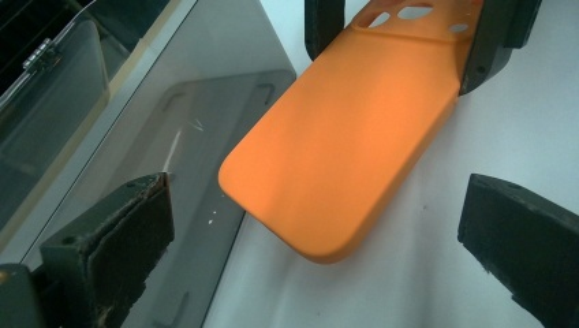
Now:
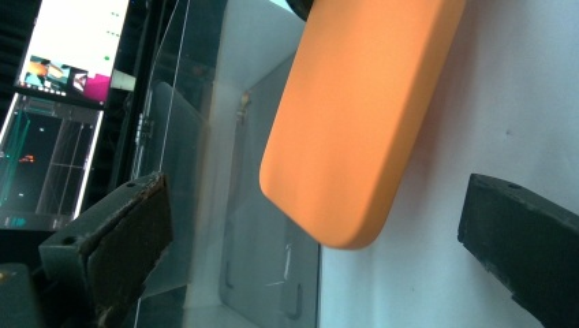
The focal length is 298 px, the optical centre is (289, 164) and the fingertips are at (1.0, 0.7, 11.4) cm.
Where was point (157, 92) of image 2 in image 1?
[79, 26]
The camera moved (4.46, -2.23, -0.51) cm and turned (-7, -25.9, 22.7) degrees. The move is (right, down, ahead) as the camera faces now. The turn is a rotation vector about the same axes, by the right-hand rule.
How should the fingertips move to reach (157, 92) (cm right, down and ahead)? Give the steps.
In image 1: (79, 26)
Lens distortion: small
Without the rotation = (79, 26) rotated by (7, 25.9, -22.7) degrees = (198, 69)
Parallax in x = 198 - 157 = 41 px
Pixels from centre = 198 - 289 = -91 px
Depth = (focal length · move right - pixels from centre · move ahead) / parallax = (298 · 4.46 - (-91) · (-0.51)) / 41 = (1329.08 - 46.41) / 41 = 1282.67 / 41 = 31.3 cm
Right of the camera = (x - centre x) · depth / focal length = (157 - 289) · 31.3 / 298 = -13.9 cm
Down from the camera = (y - centre y) · depth / focal length = (92 - 164) · 31.3 / 298 = -7.6 cm
From the fingertips = (right, down, depth) - fingertips = (-13.9, -7.6, 31.3) - (1.0, 0.7, 11.4) = (-14.9, -8.3, 19.9) cm
If I closed now, would that point be between the fingertips? no
